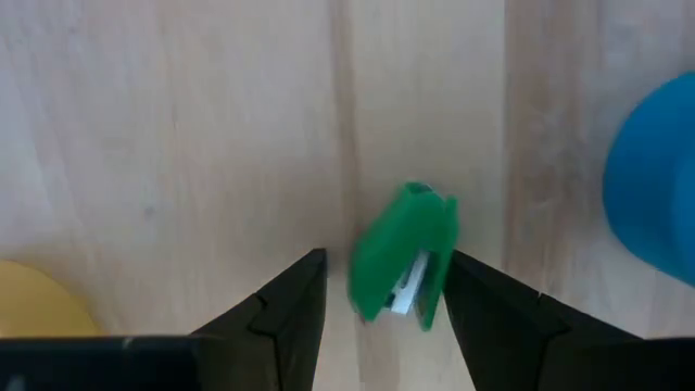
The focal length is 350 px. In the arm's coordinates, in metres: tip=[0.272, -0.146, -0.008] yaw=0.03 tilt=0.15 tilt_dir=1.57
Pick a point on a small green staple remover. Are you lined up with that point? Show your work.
Small green staple remover: at (407, 232)
Where the gripper would land: (382, 260)
Gap right in the picture ≈ 0.005 m
Gap up in the picture ≈ 0.013 m
Picture right, in the arm's axes = (cos(yaw), sin(yaw)) = (cos(0.03), sin(0.03)) = (1.000, 0.030)
Picture up, in the arm's axes = (-sin(yaw), cos(yaw)) = (-0.030, 1.000)
Move = gap right · picture right + gap up · picture up = 0.005 · (1.000, 0.030) + 0.013 · (-0.030, 1.000) = (0.005, 0.013) m
Target = tip + move = (0.272, -0.146) + (0.005, 0.013) = (0.277, -0.133) m
Distance to move = √(0.005² + 0.013²) = 0.014 m
Lined up (within 0.02 m)? 0.014 < 0.02, so yes
